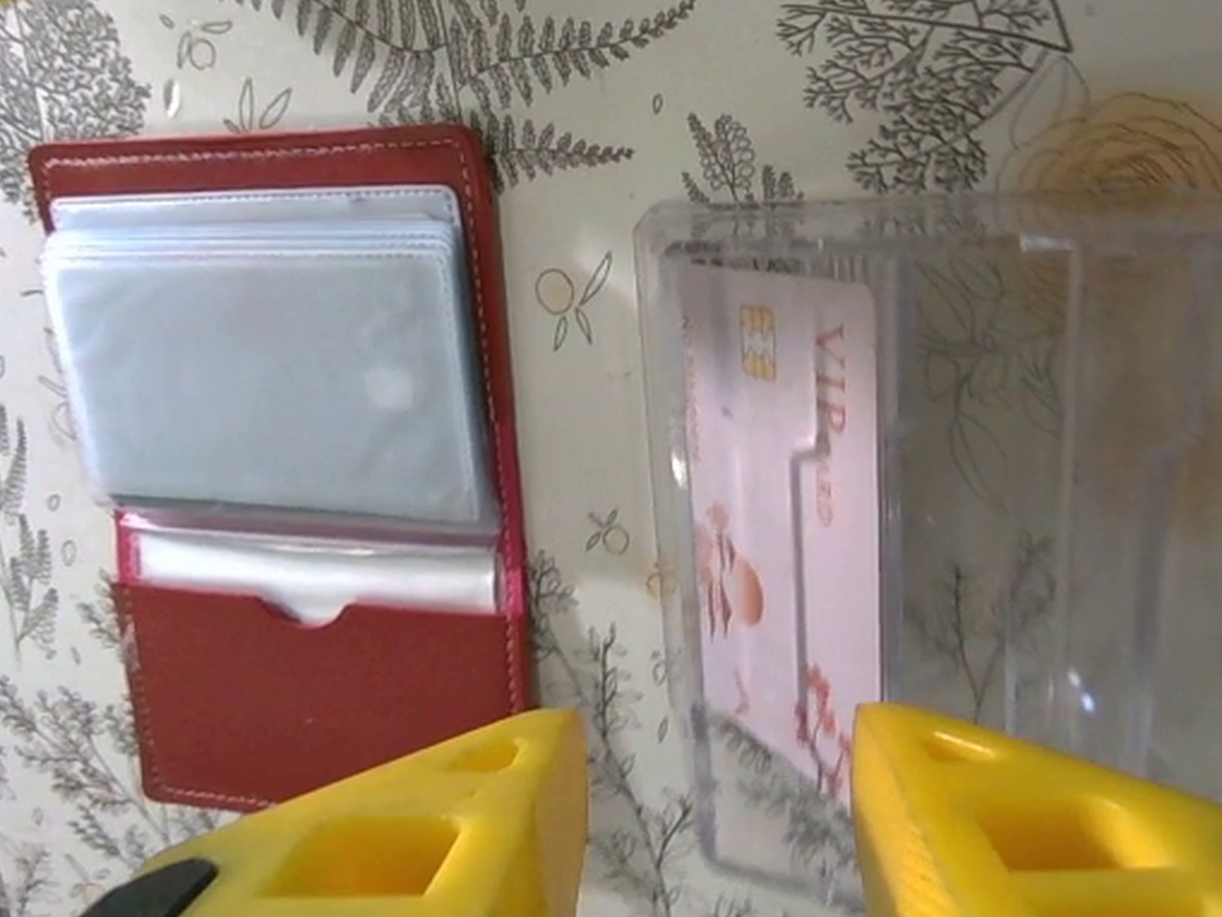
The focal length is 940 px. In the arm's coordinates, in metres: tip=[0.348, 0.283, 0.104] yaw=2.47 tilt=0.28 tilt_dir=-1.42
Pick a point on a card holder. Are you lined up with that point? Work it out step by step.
Card holder: at (320, 639)
Spot straight below the gripper: (788, 531)
Gap right in the picture: about -0.109 m
Gap up in the picture: about -0.047 m
Picture right, in the arm's axes = (cos(yaw), sin(yaw)) = (cos(2.47), sin(2.47)) = (-0.783, 0.622)
Picture up, in the arm's axes = (-sin(yaw), cos(yaw)) = (-0.622, -0.783)
Move = gap right * picture right + gap up * picture up = -0.109 * (-0.783, 0.622) + (-0.047) * (-0.622, -0.783) = (0.115, -0.031) m
Target = tip + move = (0.348, 0.283) + (0.115, -0.031) = (0.463, 0.252) m
Length of the move = sqrt(0.115^2 + (-0.031)^2) = 0.119 m
Lined up (within 0.02 m)? 0.119 >= 0.02, so no
